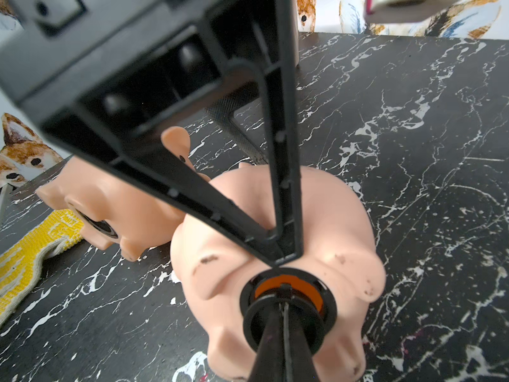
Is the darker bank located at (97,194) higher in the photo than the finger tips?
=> Yes.
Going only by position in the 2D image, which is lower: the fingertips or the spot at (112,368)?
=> The spot at (112,368).
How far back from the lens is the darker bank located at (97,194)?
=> About 16.6 cm.
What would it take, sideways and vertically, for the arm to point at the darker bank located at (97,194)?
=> Left 14.7 cm; up 1.3 cm.
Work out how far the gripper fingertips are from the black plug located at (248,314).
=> About 2.0 cm.
